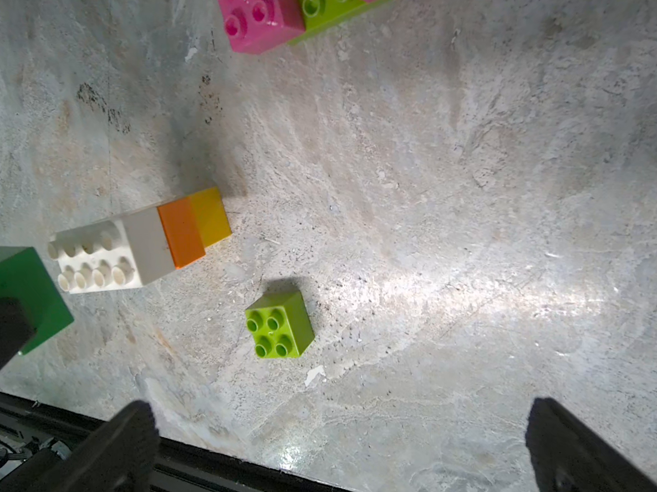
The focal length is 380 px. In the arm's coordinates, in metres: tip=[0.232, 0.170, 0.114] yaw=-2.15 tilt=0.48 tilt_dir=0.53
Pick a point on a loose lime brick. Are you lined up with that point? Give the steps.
Loose lime brick: at (279, 324)
Spot straight below the gripper: (430, 259)
Error right in the picture ≈ -0.080 m
Error up in the picture ≈ -0.044 m
Picture right, in the arm's axes = (cos(yaw), sin(yaw)) = (cos(-2.15), sin(-2.15)) = (-0.547, -0.837)
Picture up, in the arm's axes = (-sin(yaw), cos(yaw)) = (0.837, -0.547)
Move = error right · picture right + error up · picture up = -0.080 · (-0.547, -0.837) + (-0.044) · (0.837, -0.547) = (0.007, 0.091) m
Target = tip + move = (0.232, 0.170) + (0.007, 0.091) = (0.239, 0.261) m
Length of the move = √(0.007² + 0.091²) = 0.091 m
Lined up (within 0.02 m)? 0.091 ≥ 0.02, so no
